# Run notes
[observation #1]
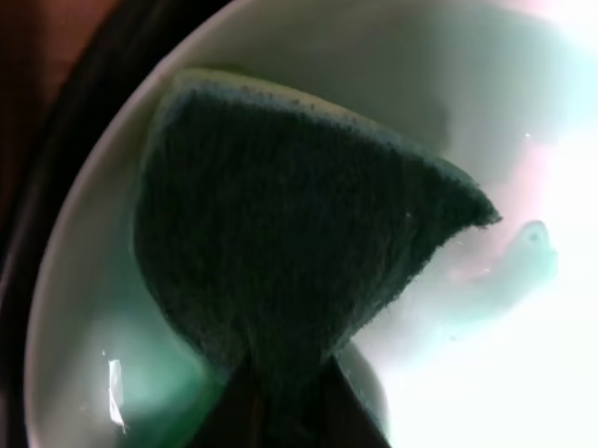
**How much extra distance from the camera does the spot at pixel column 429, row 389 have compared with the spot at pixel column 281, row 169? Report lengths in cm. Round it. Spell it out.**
three centimetres

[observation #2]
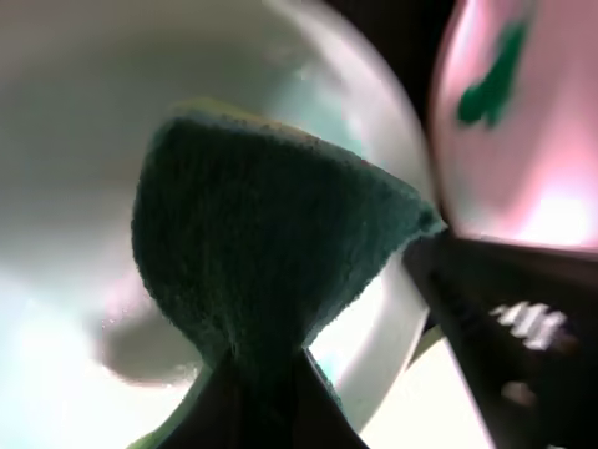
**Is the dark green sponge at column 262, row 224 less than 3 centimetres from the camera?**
no

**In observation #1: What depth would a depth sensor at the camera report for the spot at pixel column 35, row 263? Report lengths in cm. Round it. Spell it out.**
nine centimetres

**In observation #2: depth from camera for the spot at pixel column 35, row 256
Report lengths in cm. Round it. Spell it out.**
eleven centimetres

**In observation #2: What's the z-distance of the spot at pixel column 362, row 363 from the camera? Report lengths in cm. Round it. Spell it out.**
seventeen centimetres

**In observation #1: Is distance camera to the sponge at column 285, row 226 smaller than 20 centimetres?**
yes

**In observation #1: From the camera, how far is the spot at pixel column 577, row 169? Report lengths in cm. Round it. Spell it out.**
eleven centimetres

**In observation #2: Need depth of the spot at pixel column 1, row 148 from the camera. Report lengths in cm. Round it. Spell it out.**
ten centimetres

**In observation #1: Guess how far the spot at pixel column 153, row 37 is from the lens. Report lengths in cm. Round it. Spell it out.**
nine centimetres

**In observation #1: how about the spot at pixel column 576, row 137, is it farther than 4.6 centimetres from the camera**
yes

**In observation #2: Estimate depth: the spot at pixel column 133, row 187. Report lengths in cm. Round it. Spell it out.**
twelve centimetres

